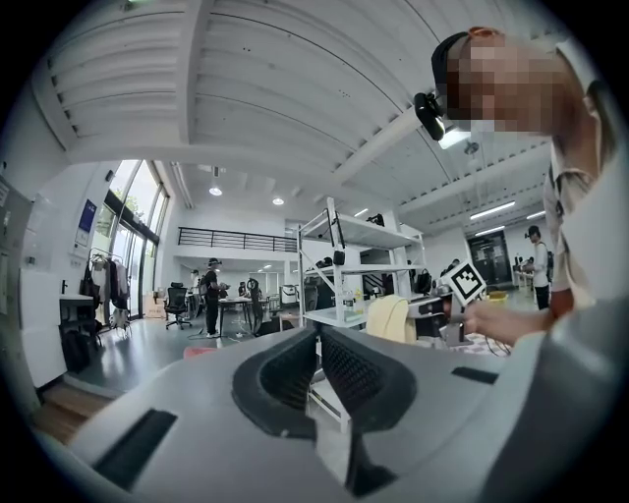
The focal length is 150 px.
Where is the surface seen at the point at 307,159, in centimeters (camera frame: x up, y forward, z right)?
(125.8, 182.1, -11.6)

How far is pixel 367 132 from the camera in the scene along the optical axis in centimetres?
138.9

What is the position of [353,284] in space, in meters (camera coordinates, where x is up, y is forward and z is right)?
(-1.061, 4.678, 1.225)

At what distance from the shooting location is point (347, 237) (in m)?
1.789

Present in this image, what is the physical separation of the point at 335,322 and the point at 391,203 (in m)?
2.850

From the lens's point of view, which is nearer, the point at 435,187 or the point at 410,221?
the point at 435,187

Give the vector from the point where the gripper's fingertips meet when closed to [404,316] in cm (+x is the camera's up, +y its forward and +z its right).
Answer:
(-6.4, 12.2, 15.2)

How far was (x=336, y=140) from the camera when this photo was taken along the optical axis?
153.2 cm

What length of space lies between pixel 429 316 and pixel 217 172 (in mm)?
6023

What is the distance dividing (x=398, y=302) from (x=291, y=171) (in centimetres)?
184.6

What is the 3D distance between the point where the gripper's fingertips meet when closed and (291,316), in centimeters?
162.7

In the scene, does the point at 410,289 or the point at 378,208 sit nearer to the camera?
the point at 410,289

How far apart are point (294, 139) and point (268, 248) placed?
6434 mm

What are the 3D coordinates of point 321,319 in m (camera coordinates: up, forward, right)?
(-0.582, 1.201, 0.053)

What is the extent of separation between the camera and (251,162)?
1450 millimetres

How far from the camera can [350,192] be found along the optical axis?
219.9 cm

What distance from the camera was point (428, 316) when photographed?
0.753 feet

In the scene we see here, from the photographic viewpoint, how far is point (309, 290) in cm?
227.3

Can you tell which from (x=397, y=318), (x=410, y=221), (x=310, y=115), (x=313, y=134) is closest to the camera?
(x=397, y=318)

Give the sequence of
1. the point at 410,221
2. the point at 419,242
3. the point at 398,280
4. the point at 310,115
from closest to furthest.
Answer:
1. the point at 310,115
2. the point at 419,242
3. the point at 398,280
4. the point at 410,221

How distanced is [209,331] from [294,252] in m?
5.952

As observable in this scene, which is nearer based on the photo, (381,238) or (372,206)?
(381,238)

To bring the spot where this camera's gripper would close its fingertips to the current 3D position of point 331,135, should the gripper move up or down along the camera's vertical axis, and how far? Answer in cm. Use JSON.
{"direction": "up", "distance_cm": 141.1}

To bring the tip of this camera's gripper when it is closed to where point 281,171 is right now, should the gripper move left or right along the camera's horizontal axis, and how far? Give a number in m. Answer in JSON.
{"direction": "left", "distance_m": 0.426}

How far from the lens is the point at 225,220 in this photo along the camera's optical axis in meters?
6.547

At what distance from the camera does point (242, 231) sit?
691.2cm

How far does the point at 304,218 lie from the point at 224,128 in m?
7.608
